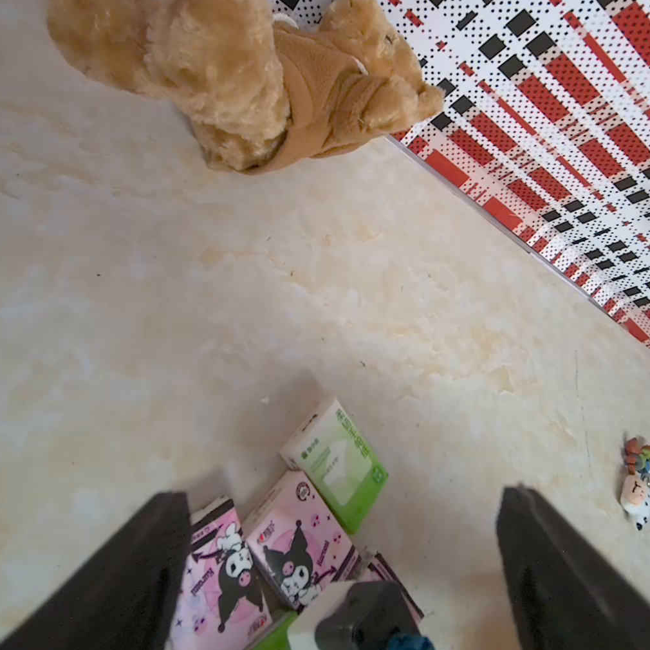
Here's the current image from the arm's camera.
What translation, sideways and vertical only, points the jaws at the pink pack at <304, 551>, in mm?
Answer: The move is 24 millimeters to the left and 196 millimeters down.
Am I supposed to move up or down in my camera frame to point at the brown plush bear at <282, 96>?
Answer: Up, toward the brown plush bear.
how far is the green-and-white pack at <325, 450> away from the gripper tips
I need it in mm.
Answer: My estimate: 231 millimeters.
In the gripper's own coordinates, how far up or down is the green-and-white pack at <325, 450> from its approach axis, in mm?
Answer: The up/down move of the end effector in its own frame that lines it up with the green-and-white pack at <325, 450> is 164 millimeters down.
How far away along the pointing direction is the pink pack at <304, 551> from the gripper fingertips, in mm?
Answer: Something like 112 millimeters.
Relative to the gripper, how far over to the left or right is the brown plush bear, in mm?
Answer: For the brown plush bear: 39 millimeters to the left.
